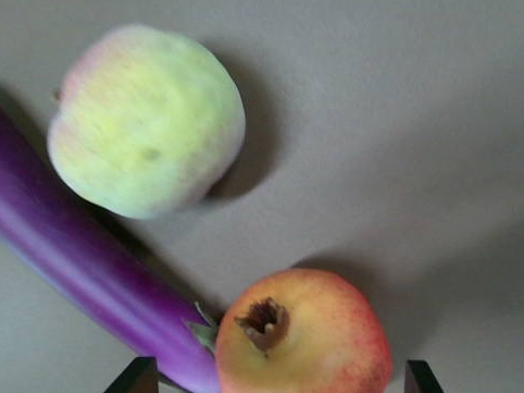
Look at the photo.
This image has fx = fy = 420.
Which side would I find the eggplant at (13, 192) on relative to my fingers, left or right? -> Left
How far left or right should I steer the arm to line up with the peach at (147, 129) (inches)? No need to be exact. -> Left 2 inches
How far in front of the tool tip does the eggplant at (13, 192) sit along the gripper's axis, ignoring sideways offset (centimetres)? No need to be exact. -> Approximately 6 centimetres
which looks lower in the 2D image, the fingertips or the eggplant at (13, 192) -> The fingertips
